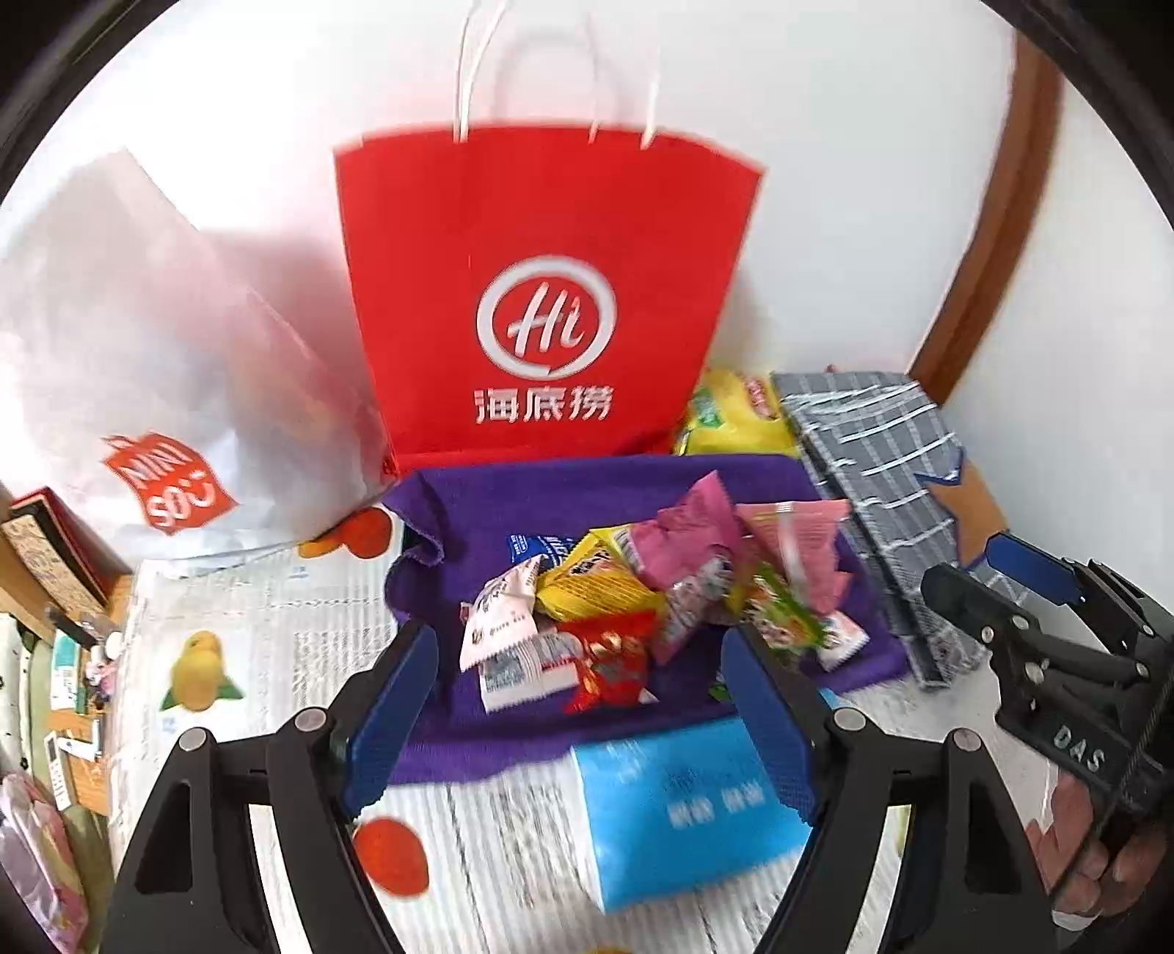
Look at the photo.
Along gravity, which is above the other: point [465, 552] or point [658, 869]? point [658, 869]
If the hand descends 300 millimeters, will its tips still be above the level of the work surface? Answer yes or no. No
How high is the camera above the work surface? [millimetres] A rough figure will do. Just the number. 276
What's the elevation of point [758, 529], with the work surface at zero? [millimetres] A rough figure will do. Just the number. 59
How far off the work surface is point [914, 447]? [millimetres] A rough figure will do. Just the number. 47
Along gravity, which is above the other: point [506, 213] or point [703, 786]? point [506, 213]
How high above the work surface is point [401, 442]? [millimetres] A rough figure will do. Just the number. 60
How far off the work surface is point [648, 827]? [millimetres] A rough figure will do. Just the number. 59
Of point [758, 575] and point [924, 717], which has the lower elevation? point [924, 717]
